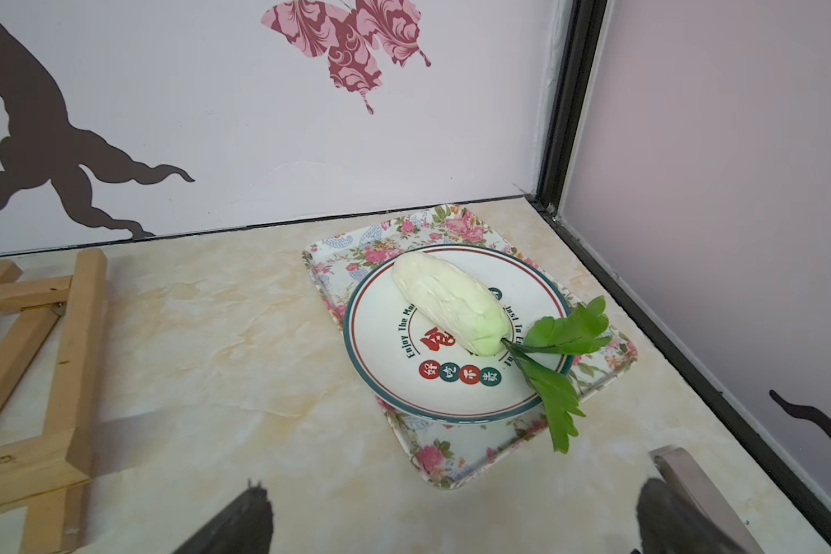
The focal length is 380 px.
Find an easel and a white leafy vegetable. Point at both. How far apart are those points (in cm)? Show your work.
Easel: at (37, 471), depth ~ 21.0 cm
White leafy vegetable: at (454, 301), depth ~ 32.2 cm
Offset across the image ~ 24.9 cm
Depth offset = 32.2 - 21.0 = 11.2 cm
Straight-line distance = sqrt(offset across the image**2 + depth offset**2) = sqrt(24.9**2 + 11.2**2) = 27.3 cm
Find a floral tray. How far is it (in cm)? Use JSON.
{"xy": [451, 452], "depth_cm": 26.6}
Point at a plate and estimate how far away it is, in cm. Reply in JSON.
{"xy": [440, 382], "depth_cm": 31.0}
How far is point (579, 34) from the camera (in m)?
0.482
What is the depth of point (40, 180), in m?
0.424
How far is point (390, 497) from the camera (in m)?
0.251
